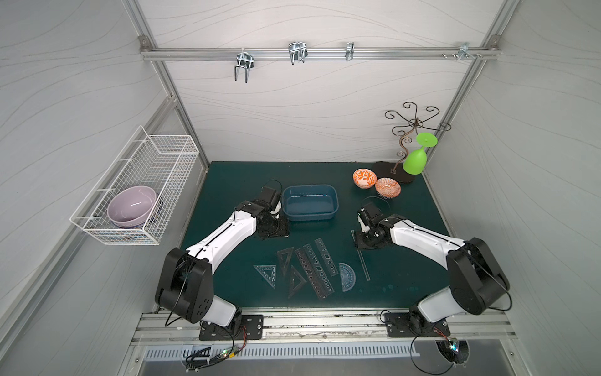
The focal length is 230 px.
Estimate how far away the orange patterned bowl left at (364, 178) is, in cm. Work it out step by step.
Actual size ≈ 11.6 cm
Endpoints: (352, 178), (376, 178)
Size in pixels = 376 − 352 = 24 px
Distance from the camera = focal length × actual size ÷ size in pixels = 230 × 11.6 ÷ 24 = 111.2 cm
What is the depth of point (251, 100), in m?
0.989
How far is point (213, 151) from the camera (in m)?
1.205
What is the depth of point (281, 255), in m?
0.910
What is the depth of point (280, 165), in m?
1.232
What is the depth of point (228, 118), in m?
1.051
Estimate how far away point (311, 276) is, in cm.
86.2
